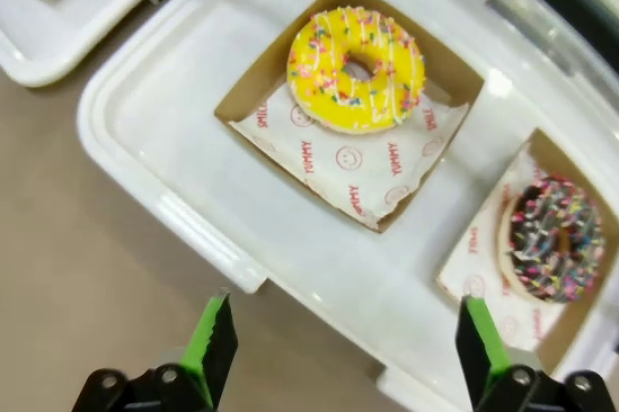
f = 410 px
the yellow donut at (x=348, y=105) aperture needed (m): 0.092
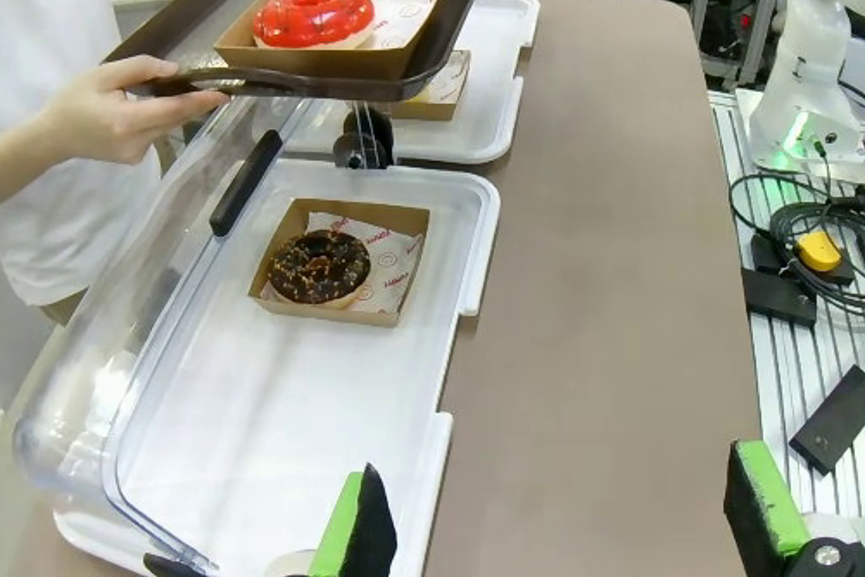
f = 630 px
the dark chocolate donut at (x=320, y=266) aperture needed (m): 0.092
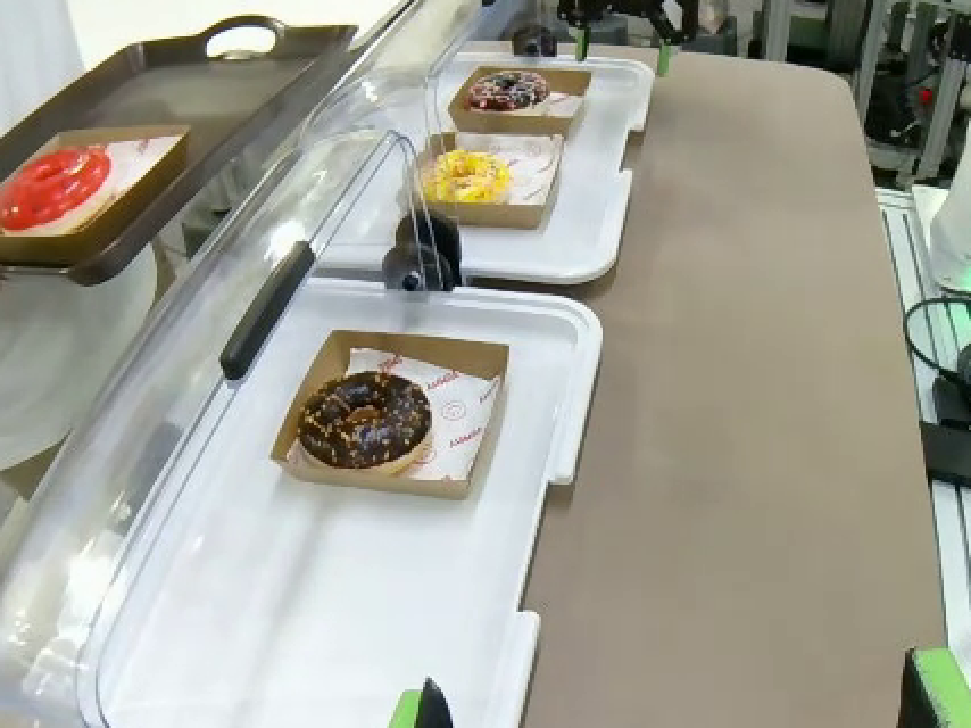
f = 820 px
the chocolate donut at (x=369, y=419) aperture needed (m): 0.091
